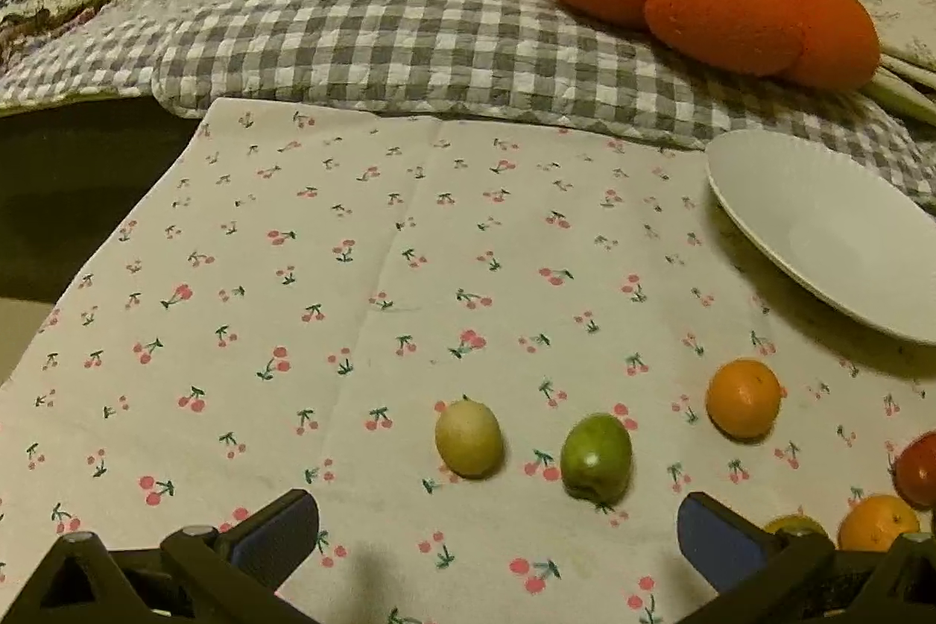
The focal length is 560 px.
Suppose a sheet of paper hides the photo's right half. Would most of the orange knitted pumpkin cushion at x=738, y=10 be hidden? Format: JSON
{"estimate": "yes"}

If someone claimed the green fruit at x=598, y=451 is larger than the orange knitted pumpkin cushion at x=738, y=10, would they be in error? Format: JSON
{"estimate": "yes"}

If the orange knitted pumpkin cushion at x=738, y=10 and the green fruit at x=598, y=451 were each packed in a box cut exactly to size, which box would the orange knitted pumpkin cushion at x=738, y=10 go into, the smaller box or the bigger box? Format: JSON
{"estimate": "the bigger box"}

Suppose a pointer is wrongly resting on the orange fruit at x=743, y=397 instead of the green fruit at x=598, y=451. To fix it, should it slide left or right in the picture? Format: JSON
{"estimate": "left"}

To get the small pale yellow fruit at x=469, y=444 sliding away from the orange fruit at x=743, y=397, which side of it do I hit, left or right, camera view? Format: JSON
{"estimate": "right"}

